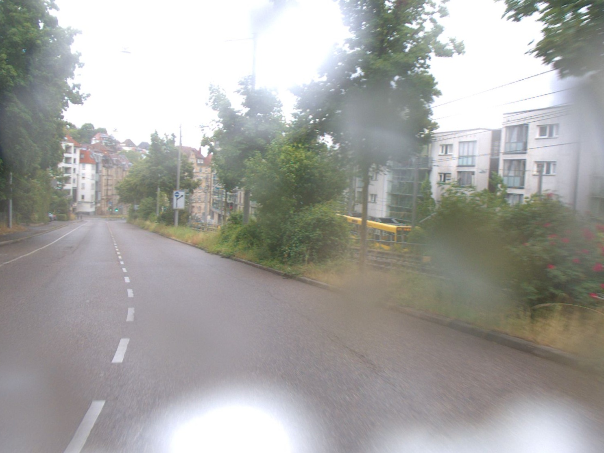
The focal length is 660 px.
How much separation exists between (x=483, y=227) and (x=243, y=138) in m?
15.2

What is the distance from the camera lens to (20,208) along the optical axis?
5636cm

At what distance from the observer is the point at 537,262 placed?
892 cm

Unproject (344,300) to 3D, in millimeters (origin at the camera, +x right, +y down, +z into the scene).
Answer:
(843, 1377, 12876)

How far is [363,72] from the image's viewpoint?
16.6m

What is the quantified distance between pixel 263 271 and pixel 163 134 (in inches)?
1780

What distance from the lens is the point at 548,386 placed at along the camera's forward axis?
6.13 meters

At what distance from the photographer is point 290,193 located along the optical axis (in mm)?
20776

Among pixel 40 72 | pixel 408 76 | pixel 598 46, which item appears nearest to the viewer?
pixel 598 46

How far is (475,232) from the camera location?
10.3m

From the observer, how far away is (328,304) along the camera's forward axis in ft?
39.7

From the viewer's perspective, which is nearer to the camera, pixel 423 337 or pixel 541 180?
pixel 423 337

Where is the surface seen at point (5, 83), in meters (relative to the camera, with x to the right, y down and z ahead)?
(-13.71, -6.31, 30.57)

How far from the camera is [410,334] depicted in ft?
29.6

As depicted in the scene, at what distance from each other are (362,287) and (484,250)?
3.44m

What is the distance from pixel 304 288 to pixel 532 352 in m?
7.79

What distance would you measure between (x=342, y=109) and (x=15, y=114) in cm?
2267

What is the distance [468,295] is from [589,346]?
11.0 ft

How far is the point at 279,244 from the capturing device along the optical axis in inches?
852

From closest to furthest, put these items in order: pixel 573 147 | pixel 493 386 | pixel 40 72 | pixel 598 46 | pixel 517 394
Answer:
pixel 517 394 < pixel 493 386 < pixel 598 46 < pixel 40 72 < pixel 573 147

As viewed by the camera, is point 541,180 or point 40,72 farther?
point 541,180

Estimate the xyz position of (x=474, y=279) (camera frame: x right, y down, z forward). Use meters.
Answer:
(2.86, 0.84, 10.82)

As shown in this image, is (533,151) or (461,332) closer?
(461,332)
